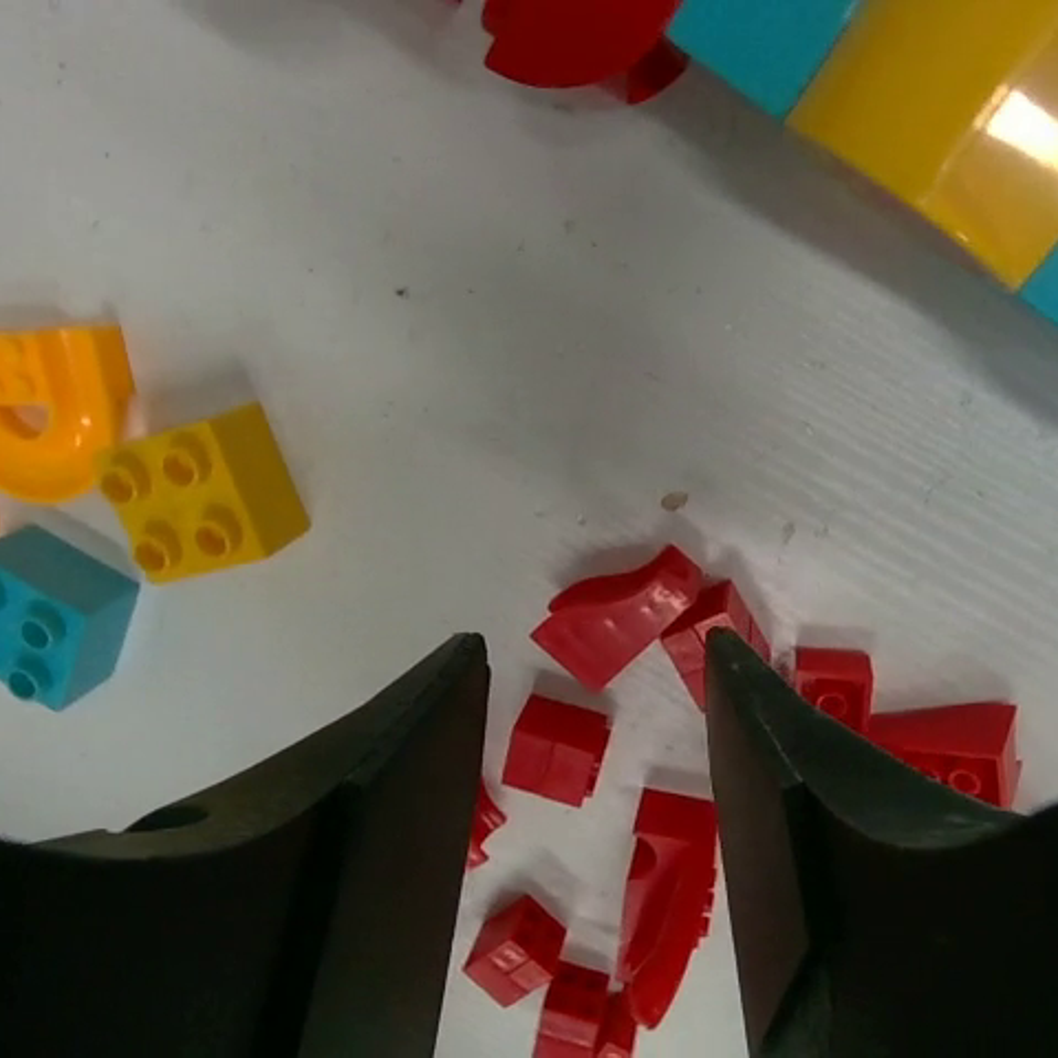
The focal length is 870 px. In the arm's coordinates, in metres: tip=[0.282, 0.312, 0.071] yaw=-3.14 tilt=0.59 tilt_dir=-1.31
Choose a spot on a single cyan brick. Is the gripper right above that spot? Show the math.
Single cyan brick: pixel (40, 620)
Where the gripper would land: (629, 578)
Gap right in the picture ≈ -0.135 m
Gap up in the picture ≈ -0.013 m
Picture right, in the arm's axes = (cos(yaw), sin(yaw)) = (cos(-3.14), sin(-3.14)) = (-1.000, -0.002)
Picture up, in the arm's axes = (-sin(yaw), cos(yaw)) = (0.002, -1.000)
Move = gap right × picture right + gap up × picture up = -0.135 × (-1.000, -0.002) + (-0.013) × (0.002, -1.000) = (0.135, 0.013) m
Goal = tip + move = (0.282, 0.312) + (0.135, 0.013) = (0.417, 0.325) m
Length of the move = √(0.135² + 0.013²) = 0.136 m
Lined up (within 0.02 m)? 0.136 ≥ 0.02, so no
